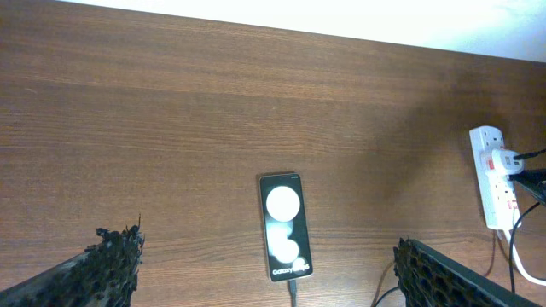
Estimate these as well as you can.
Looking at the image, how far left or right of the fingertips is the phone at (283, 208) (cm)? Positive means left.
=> -1.7
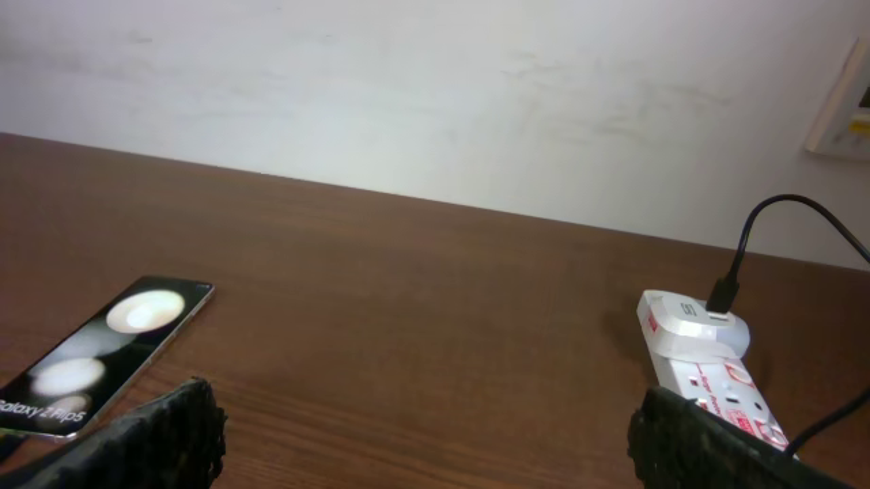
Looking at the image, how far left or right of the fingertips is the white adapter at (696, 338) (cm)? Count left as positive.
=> -19.8
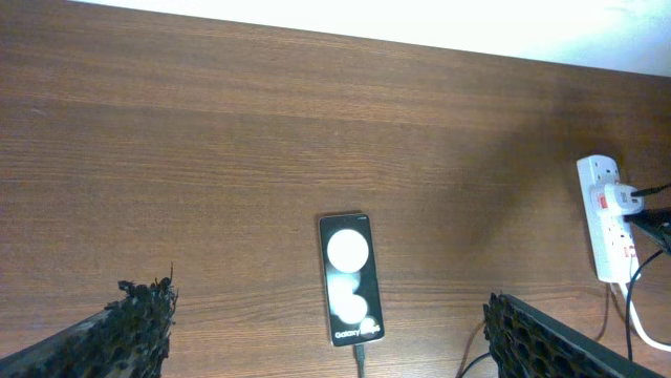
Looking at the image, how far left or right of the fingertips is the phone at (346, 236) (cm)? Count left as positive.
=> -1.4
